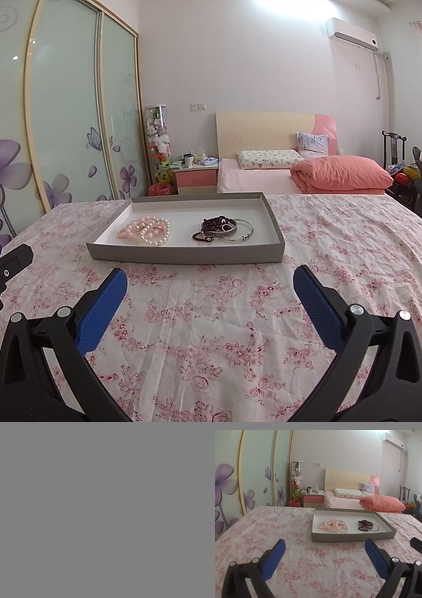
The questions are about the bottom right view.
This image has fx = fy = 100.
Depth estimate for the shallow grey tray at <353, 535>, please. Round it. 27 cm
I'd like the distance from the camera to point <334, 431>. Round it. 168 cm
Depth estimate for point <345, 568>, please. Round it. 20 cm
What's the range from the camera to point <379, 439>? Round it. 165 cm
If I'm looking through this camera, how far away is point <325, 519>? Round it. 42 cm
